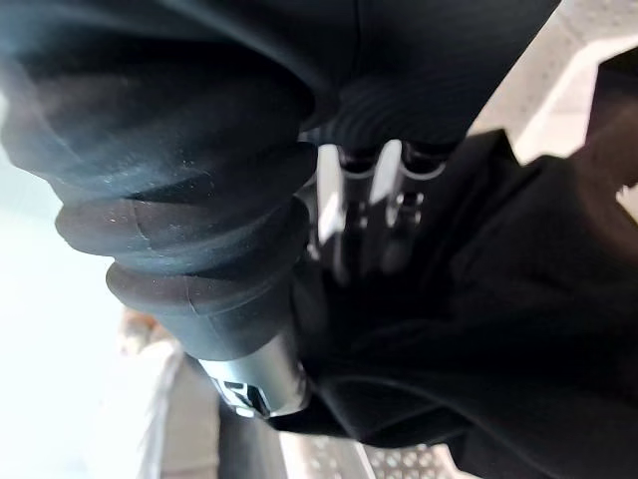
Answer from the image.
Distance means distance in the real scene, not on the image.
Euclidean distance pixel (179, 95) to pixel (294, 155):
2.5 cm
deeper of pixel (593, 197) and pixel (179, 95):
pixel (593, 197)
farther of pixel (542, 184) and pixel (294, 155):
pixel (542, 184)
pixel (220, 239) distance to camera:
6.6 cm
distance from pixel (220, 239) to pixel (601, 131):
16.2 cm
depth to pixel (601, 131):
12.6 cm
